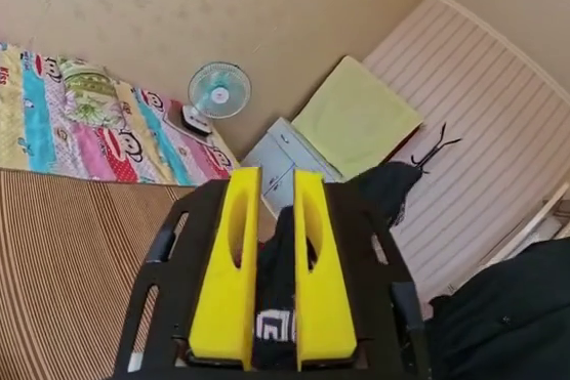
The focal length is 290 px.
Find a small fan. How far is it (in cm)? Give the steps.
Position in the image: (220, 90)
Edges: (189, 90), (250, 90)
Size in the image = 250 − 189 = 61 px
True size ≈ 35.8 cm
Depth = focal length × true size / size in the image = 290 × 35.8 / 61 = 170.2 cm
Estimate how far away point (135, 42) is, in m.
1.315
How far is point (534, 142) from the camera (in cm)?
207.1
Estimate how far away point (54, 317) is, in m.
0.466
